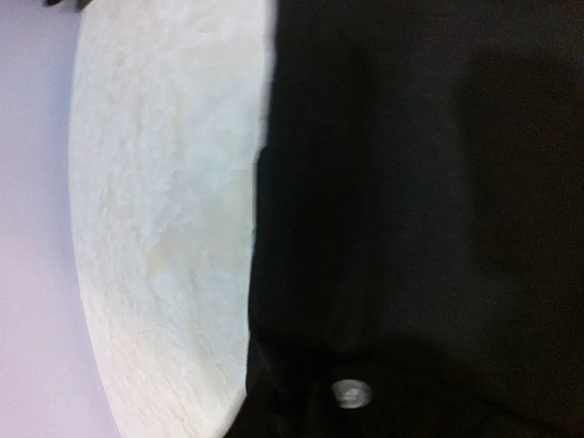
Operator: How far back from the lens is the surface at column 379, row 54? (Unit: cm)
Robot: 10.3 cm
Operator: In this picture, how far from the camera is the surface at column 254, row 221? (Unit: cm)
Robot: 15.9 cm
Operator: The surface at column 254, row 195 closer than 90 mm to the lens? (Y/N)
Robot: N
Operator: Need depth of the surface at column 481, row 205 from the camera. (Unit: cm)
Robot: 8.5 cm
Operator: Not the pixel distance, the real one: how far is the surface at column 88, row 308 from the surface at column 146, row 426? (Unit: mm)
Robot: 168 mm
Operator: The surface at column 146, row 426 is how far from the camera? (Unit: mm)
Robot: 306 mm
